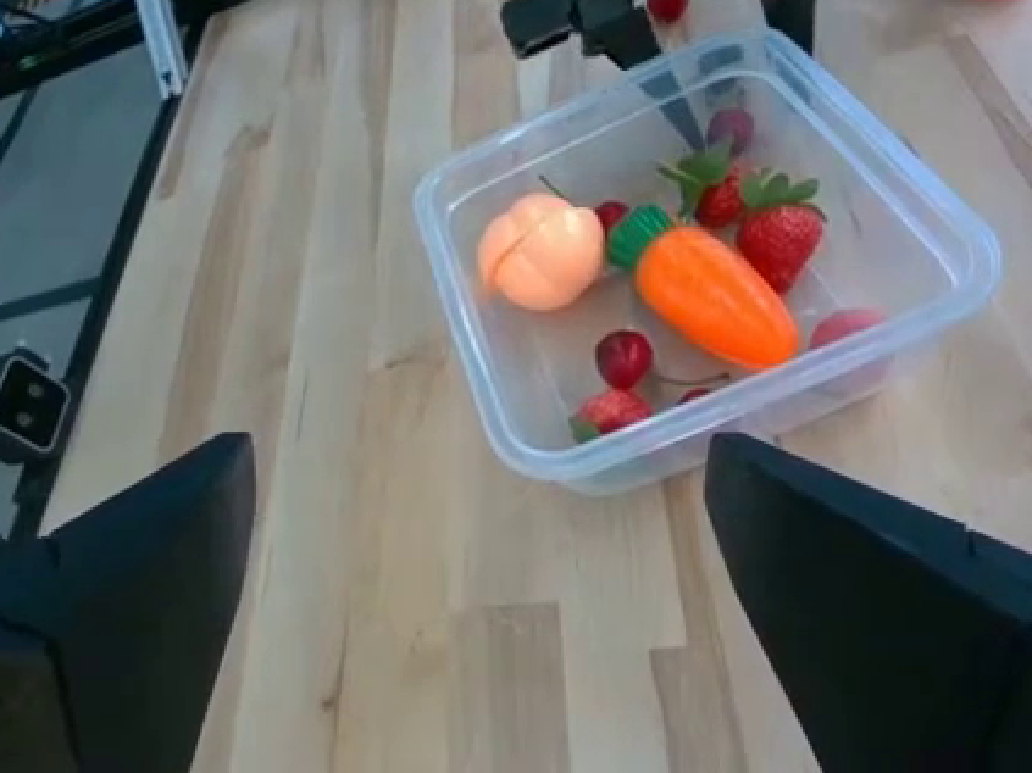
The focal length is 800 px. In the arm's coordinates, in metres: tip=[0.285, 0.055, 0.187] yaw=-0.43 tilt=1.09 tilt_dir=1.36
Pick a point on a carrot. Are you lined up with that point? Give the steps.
Carrot: pixel (701, 284)
Going straight down, the gripper lands at: (702, 756)
Error right in the picture ≈ 0.038 m
Error up in the picture ≈ 0.153 m
Picture right, in the arm's axes = (cos(yaw), sin(yaw)) = (cos(-0.43), sin(-0.43)) = (0.909, -0.417)
Picture up, in the arm's axes = (-sin(yaw), cos(yaw)) = (0.417, 0.909)
Move = error right × picture right + error up × picture up = 0.038 × (0.909, -0.417) + 0.153 × (0.417, 0.909) = (0.098, 0.123) m
New position = tip + move = (0.285, 0.055) + (0.098, 0.123) = (0.383, 0.178) m
Distance to move = √(0.098² + 0.123²) = 0.157 m
Lined up (within 0.02 m)? 0.157 ≥ 0.02, so no
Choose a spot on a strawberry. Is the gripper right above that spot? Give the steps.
Strawberry: pixel (781, 227)
Going straight down, the gripper lands at: (702, 756)
Error right in the picture ≈ 0.074 m
Error up in the picture ≈ 0.178 m
Picture right, in the arm's axes = (cos(yaw), sin(yaw)) = (cos(-0.43), sin(-0.43)) = (0.909, -0.417)
Picture up, in the arm's axes = (-sin(yaw), cos(yaw)) = (0.417, 0.909)
Move = error right × picture right + error up × picture up = 0.074 × (0.909, -0.417) + 0.178 × (0.417, 0.909) = (0.141, 0.131) m
New position = tip + move = (0.285, 0.055) + (0.141, 0.131) = (0.426, 0.186) m
Distance to move = √(0.141² + 0.131²) = 0.192 m
Lined up (within 0.02 m)? 0.192 ≥ 0.02, so no
